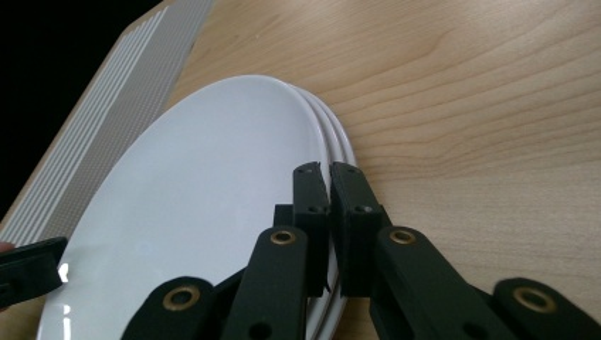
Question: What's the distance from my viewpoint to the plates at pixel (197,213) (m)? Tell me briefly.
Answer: That's 0.191 m.

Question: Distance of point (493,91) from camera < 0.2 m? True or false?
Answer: true

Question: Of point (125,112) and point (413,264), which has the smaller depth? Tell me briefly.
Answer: It's point (413,264).

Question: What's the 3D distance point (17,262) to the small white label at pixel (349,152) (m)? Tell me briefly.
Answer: I'd need a view that shows the small white label, and this one doesn't.

